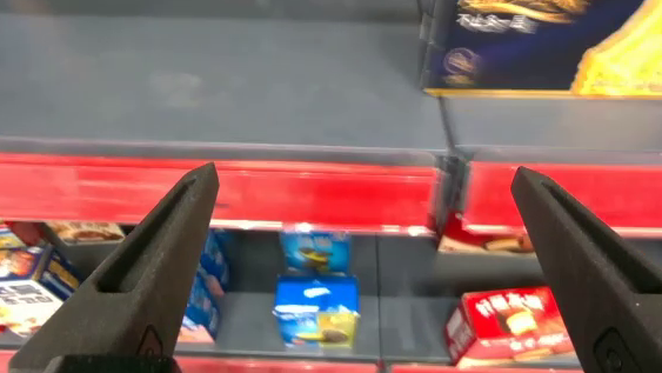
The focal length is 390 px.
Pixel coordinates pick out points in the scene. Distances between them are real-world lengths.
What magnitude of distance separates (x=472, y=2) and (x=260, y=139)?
0.14 meters

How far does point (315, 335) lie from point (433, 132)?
40.0cm

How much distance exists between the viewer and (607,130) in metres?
0.22

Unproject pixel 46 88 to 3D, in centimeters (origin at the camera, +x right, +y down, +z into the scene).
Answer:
(-18.6, -6.4, 25.5)

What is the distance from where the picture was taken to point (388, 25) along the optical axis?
304mm

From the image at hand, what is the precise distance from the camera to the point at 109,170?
0.22 metres

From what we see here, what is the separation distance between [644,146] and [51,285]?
626 mm

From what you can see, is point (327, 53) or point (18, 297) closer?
point (327, 53)

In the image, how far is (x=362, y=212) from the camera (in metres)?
0.23

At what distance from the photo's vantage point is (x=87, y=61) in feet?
0.90

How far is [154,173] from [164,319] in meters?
0.15

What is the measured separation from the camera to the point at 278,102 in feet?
0.81

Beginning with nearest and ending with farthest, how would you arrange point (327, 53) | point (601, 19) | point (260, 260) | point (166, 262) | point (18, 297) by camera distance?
point (166, 262)
point (601, 19)
point (327, 53)
point (18, 297)
point (260, 260)

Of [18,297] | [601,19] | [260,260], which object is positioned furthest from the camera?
[260,260]

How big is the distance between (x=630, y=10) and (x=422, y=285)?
1.618 feet

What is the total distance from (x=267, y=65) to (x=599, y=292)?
0.789 feet

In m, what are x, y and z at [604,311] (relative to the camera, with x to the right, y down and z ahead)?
(0.058, 0.026, 0.079)

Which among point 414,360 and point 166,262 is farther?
point 414,360

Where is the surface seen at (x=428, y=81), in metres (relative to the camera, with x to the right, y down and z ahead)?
(0.062, -0.067, 0.243)

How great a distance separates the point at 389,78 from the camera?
26.1 centimetres

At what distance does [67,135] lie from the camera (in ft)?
0.74

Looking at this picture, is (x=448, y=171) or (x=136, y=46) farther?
(x=136, y=46)

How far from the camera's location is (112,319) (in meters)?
0.07
